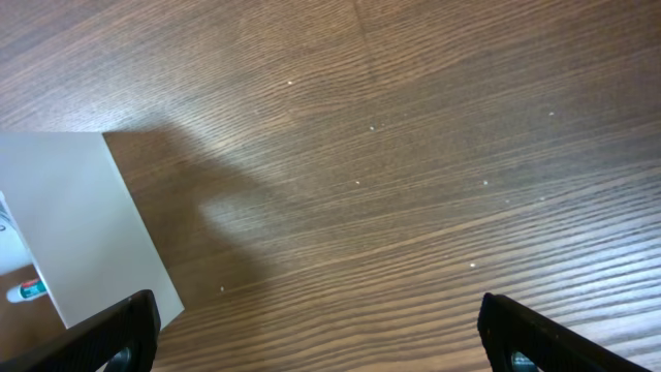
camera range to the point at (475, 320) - 27.8 centimeters
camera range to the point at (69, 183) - 25.7 centimeters
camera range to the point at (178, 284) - 31.8 centimeters
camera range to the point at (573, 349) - 6.3 centimeters
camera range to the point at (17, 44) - 30.9 centimeters
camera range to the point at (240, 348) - 31.8 centimeters
